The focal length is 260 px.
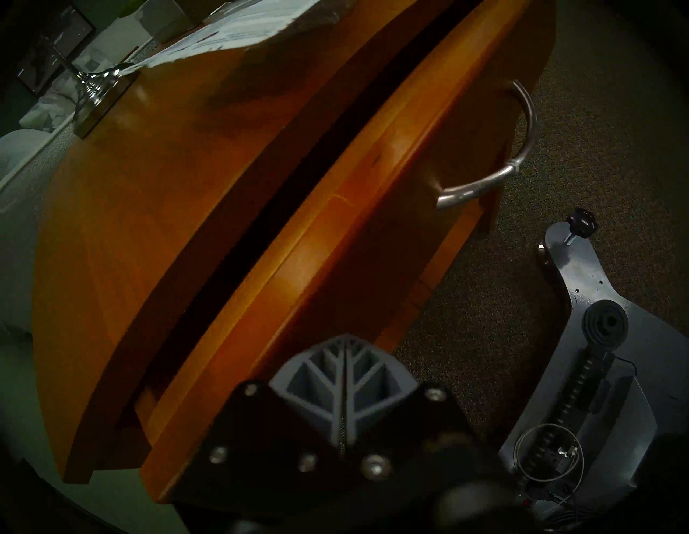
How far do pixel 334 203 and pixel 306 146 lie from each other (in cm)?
2.8

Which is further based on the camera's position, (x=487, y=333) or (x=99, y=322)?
(x=487, y=333)

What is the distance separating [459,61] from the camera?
10.3cm

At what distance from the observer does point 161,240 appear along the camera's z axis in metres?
0.09

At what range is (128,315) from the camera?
84 millimetres

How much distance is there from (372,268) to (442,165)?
0.06 m

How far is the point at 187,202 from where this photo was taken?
95mm

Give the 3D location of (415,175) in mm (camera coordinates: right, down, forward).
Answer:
(28, -36, 100)

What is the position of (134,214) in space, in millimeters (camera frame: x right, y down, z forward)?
(-98, -25, 110)

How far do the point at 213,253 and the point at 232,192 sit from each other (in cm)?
2.4

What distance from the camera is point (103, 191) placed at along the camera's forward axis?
145mm

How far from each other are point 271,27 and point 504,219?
73.5cm

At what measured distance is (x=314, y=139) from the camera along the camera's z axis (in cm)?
10.5

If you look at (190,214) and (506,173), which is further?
(506,173)

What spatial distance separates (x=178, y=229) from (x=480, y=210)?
0.62 metres

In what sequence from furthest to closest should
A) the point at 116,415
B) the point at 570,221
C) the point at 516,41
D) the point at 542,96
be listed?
the point at 542,96
the point at 570,221
the point at 516,41
the point at 116,415

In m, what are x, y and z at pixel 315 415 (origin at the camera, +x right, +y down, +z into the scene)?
(-0.007, 0.039, 0.067)

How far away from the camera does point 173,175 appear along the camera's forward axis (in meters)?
0.11

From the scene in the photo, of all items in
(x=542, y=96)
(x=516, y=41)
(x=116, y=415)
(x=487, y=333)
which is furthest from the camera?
(x=542, y=96)

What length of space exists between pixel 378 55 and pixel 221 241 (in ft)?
0.35

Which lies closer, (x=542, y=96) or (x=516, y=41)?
(x=516, y=41)

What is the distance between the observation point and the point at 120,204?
123 millimetres

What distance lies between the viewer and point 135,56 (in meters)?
0.42
